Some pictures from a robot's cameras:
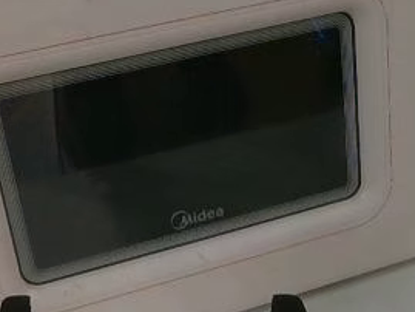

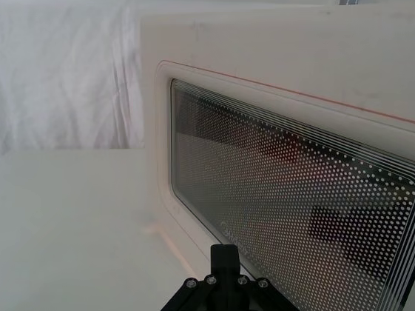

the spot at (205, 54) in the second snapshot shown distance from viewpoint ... 21.1 cm.
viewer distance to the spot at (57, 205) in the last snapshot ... 42.3 cm.
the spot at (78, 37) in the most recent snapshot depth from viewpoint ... 58.7 cm.
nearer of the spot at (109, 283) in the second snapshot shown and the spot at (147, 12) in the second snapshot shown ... The spot at (109, 283) in the second snapshot shown.
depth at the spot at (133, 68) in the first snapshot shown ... 33.4 cm.
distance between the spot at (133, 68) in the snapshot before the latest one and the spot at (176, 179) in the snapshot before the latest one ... 7.6 cm.
